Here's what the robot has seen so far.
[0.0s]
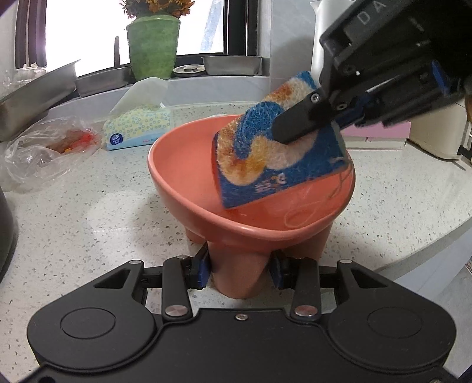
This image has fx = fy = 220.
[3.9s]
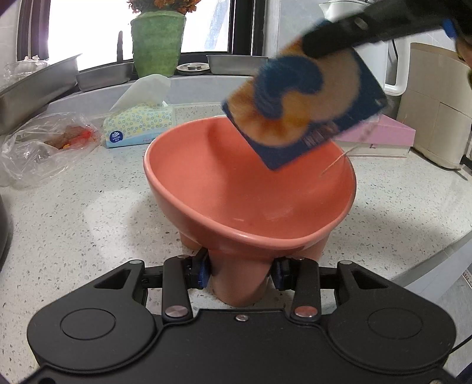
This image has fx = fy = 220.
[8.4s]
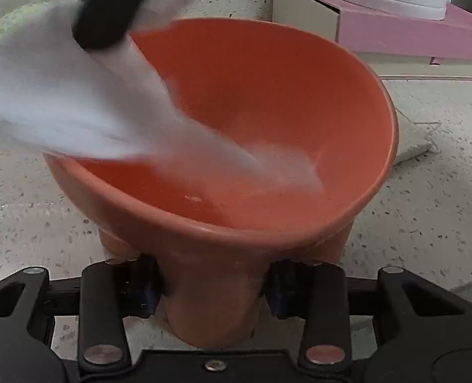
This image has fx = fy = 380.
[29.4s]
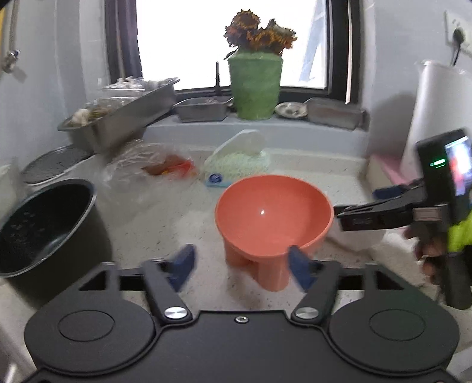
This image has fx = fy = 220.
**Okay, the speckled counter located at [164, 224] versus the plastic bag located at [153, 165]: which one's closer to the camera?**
Closer: the speckled counter

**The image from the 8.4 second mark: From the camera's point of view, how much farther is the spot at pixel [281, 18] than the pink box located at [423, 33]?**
The spot at pixel [281, 18] is farther by 9.5 centimeters.

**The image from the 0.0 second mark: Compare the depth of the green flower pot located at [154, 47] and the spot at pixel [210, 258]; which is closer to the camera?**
Closer: the spot at pixel [210, 258]

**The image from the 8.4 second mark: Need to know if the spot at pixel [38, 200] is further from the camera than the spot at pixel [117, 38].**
yes

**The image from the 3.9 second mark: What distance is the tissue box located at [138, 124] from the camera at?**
32.6 centimeters.

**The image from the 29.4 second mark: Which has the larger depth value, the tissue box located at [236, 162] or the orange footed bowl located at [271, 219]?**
Farther: the tissue box

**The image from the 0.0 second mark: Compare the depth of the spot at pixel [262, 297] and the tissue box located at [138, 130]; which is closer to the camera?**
The spot at pixel [262, 297], by the look of it.

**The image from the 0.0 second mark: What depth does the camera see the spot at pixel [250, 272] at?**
Depth: 11.4 centimeters.

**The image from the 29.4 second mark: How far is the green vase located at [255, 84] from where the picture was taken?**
42.5 centimeters, roughly.

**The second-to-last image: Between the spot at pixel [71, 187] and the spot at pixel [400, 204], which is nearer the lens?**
That's the spot at pixel [71, 187].

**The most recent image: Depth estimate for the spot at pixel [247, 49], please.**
Roughly 39.4 centimeters.

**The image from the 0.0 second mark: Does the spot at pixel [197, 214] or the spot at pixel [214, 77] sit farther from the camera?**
The spot at pixel [214, 77] sits farther back.

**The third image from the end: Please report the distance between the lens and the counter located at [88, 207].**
The depth is 20.1 centimeters.

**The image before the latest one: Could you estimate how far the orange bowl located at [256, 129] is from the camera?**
Estimated at 19.5 centimeters.

